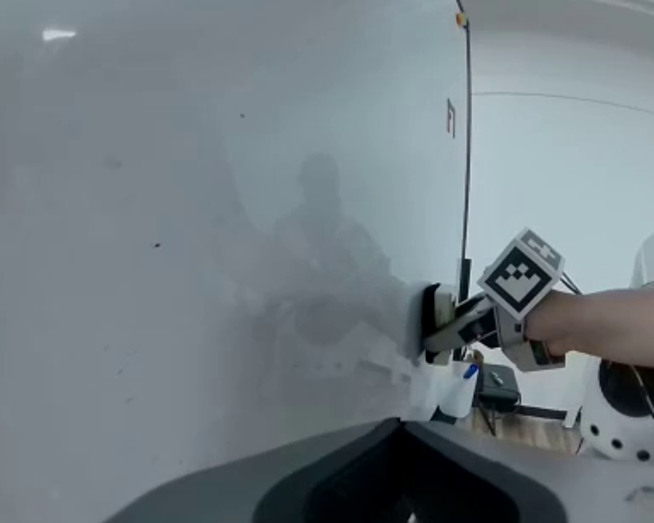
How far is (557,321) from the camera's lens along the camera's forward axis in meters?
0.194

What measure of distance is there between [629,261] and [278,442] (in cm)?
192.6

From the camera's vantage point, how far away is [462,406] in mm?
427

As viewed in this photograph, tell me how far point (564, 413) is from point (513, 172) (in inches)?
64.98

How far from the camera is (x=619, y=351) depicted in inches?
5.68

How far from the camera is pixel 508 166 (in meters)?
1.292

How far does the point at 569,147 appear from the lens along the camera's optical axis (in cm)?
106.4

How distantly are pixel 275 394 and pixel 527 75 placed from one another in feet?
6.867

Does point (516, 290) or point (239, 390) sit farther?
point (516, 290)

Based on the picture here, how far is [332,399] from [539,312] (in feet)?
0.750

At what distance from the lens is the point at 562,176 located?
1103 mm

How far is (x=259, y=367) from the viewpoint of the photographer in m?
0.112

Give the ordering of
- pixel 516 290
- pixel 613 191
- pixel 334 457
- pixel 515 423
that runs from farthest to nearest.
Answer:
pixel 515 423
pixel 613 191
pixel 516 290
pixel 334 457

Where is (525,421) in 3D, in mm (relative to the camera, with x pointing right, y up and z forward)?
(1250, -1043, 1142)

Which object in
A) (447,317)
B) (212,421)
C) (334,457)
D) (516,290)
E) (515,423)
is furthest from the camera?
(515,423)

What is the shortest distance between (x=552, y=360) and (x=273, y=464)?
0.321 metres

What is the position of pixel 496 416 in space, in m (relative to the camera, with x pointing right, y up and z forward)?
(0.956, -0.908, 1.111)

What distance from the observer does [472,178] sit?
1.424 m

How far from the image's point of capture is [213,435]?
3.57 inches

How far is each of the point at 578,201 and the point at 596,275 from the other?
0.466 meters

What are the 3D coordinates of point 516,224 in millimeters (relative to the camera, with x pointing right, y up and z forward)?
(1121, 261, 1278)

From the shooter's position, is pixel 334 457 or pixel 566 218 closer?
pixel 334 457
